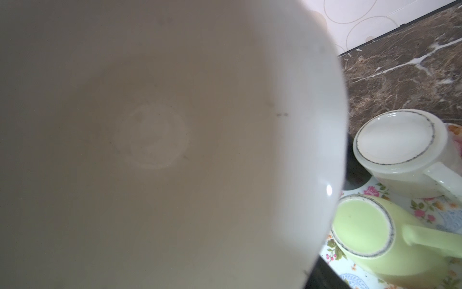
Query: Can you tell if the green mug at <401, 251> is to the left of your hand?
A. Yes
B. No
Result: B
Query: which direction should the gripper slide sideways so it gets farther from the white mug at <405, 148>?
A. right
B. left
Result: B
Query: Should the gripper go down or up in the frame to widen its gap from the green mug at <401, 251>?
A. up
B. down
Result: A
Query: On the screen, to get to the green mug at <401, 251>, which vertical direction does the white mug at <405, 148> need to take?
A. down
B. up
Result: A
